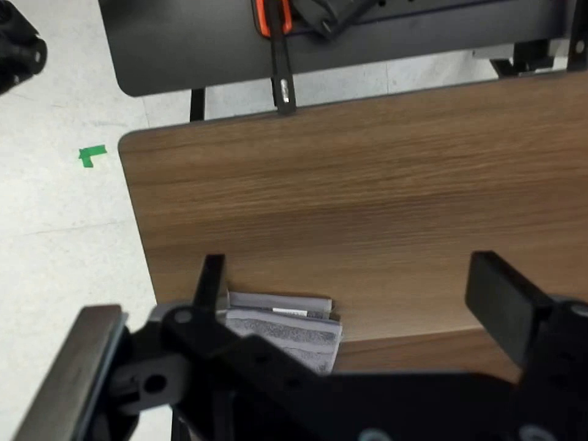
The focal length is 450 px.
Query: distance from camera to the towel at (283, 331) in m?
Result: 0.507m.
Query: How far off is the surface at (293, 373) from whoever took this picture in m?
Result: It's about 0.086m away.
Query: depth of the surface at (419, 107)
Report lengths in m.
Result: Around 0.453m.
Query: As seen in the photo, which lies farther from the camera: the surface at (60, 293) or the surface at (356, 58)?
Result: The surface at (60, 293) is more distant.
